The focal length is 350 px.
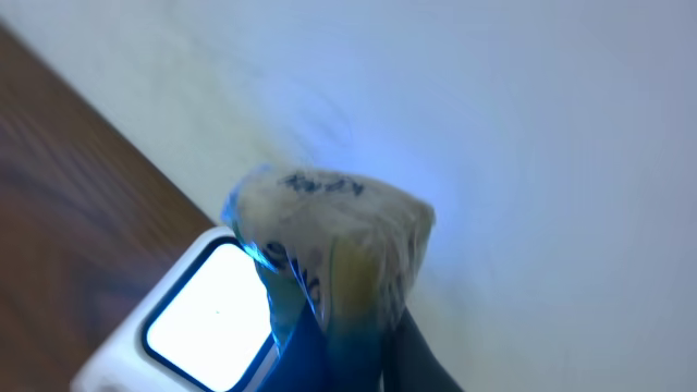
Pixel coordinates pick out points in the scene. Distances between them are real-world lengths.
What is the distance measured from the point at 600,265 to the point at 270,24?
244 mm

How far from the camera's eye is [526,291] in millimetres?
236

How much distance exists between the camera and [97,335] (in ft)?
0.801

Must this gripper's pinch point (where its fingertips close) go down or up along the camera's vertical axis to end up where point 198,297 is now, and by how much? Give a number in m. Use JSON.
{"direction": "down", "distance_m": 0.033}

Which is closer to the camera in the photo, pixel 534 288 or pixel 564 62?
pixel 564 62

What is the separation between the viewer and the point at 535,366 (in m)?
0.269

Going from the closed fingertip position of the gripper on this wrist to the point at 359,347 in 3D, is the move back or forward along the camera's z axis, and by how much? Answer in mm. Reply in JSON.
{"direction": "back", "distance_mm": 23}

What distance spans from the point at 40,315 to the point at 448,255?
0.278 m

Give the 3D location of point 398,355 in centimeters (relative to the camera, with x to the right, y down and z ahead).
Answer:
(1.0, 2.9, 6.4)

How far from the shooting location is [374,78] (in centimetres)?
20.5

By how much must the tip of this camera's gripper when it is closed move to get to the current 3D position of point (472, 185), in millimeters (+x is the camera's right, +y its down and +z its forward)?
(77, -40, 119)

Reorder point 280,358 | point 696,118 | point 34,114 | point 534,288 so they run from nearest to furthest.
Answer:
point 280,358
point 696,118
point 534,288
point 34,114

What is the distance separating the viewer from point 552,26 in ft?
0.528

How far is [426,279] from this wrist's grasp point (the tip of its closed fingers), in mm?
182

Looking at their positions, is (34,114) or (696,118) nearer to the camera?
(696,118)

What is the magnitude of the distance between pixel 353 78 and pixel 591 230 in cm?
16.2

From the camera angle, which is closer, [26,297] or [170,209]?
[26,297]

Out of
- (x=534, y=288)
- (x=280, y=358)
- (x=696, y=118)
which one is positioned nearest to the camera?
(x=280, y=358)

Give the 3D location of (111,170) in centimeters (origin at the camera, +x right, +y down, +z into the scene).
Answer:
(-20.8, -2.1, 31.2)

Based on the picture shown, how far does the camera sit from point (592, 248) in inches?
8.05

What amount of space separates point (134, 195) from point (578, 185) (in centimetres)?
33.7

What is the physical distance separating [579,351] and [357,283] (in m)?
0.256

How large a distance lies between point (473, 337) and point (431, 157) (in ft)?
0.511

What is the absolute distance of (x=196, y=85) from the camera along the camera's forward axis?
0.874 feet

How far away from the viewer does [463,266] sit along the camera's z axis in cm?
24.6

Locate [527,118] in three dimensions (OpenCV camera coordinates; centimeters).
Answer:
(9.5, -4.0, 18.3)

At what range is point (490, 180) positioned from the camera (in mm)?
207
